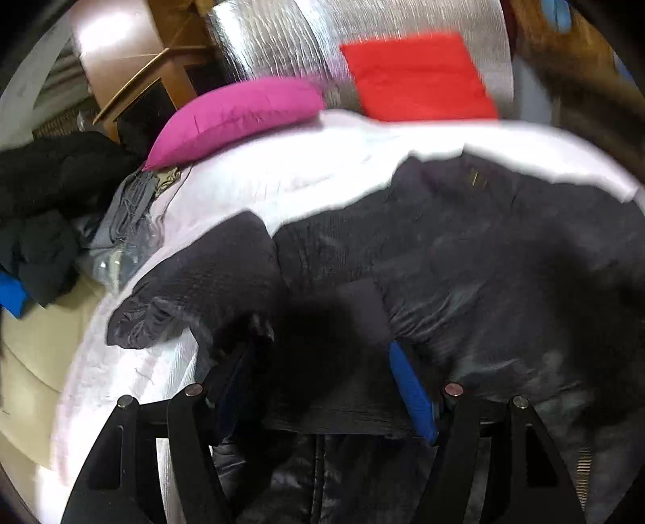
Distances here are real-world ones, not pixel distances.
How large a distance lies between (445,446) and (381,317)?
11.4cm

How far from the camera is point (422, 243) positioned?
8.01 inches

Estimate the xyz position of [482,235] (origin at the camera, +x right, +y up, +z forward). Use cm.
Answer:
(14.7, 3.8, 18.9)

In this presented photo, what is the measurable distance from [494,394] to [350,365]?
3.71 inches

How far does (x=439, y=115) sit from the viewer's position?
18.10 inches

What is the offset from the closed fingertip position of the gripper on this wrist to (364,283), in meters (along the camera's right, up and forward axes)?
(0.032, 0.030, 0.054)

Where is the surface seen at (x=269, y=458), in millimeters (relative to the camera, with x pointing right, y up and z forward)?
(-32, -113, 121)

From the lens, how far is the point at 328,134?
388mm

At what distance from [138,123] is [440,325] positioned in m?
0.828

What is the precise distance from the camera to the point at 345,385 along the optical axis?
13.3 cm

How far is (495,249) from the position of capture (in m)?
0.174

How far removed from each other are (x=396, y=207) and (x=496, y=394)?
0.205 m

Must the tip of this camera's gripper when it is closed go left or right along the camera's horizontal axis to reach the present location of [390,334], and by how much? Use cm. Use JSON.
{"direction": "right", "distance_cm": 4.4}

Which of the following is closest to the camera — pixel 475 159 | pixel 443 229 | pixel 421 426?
pixel 421 426

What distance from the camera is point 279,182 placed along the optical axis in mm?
401

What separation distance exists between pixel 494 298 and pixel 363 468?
0.468 ft

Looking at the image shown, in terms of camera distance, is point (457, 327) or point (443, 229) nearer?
point (457, 327)

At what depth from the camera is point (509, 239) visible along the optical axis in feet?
0.576

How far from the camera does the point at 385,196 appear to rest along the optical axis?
0.274 m

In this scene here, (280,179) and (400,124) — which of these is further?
(400,124)

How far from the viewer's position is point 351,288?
0.183 m

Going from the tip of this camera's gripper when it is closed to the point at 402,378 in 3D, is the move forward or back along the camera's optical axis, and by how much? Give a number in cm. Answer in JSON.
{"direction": "back", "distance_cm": 3.7}

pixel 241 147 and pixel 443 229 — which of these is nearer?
pixel 443 229

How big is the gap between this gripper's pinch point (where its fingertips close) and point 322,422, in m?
0.046

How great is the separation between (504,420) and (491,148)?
479 millimetres

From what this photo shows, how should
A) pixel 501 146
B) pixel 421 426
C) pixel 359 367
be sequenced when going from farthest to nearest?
1. pixel 501 146
2. pixel 359 367
3. pixel 421 426

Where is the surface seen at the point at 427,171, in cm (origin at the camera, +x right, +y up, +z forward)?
(13.7, 13.7, 27.8)
